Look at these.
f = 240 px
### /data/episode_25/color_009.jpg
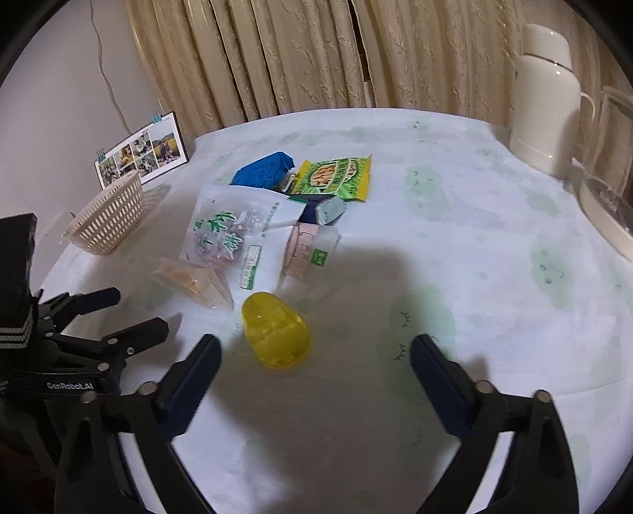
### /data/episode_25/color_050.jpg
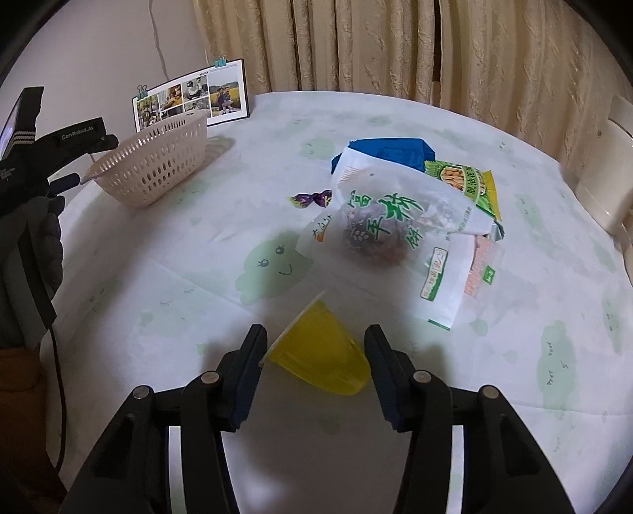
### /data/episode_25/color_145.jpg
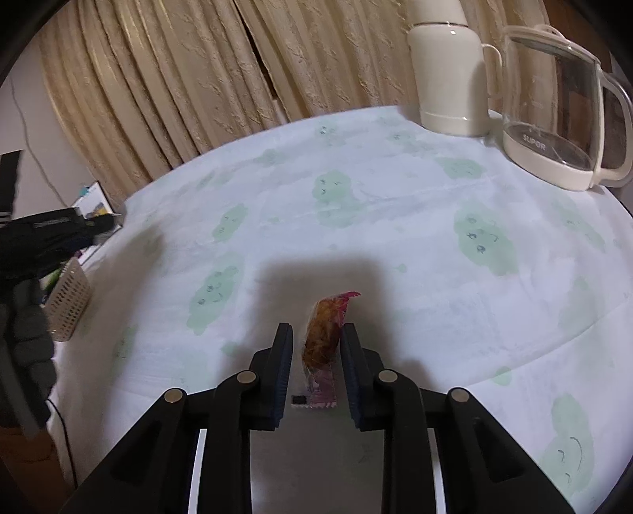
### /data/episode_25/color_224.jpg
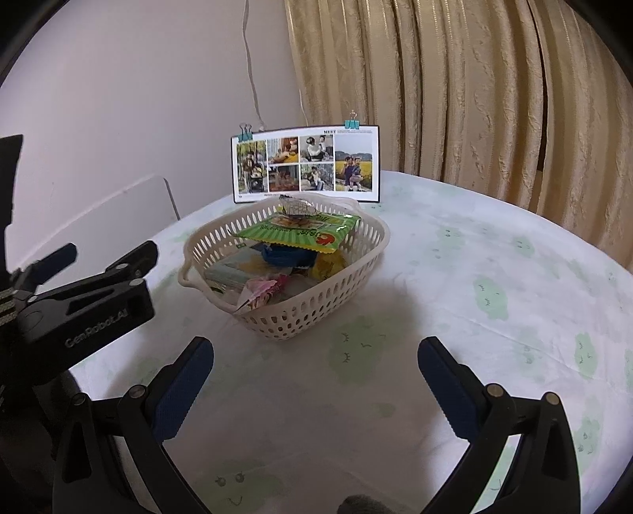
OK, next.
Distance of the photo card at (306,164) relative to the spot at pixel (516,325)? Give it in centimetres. 41.3 centimeters
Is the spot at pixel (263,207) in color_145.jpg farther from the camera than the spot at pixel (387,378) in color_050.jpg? yes
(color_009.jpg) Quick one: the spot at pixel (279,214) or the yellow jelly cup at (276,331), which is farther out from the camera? the spot at pixel (279,214)
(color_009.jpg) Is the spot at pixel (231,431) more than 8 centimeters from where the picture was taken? yes
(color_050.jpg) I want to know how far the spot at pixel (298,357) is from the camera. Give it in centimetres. 10.9 centimeters
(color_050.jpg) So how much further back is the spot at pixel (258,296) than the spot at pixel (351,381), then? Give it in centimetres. 4.1 centimeters
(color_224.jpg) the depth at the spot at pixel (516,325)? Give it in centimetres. 18.1 centimeters
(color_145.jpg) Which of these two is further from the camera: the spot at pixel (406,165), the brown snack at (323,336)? the spot at pixel (406,165)
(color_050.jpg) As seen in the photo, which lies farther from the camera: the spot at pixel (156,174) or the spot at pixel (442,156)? the spot at pixel (442,156)
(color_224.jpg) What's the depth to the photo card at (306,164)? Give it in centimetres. 42.1 centimeters
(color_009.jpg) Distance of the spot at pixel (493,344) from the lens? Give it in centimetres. 10.9 centimeters
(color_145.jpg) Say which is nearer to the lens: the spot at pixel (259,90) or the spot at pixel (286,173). the spot at pixel (286,173)
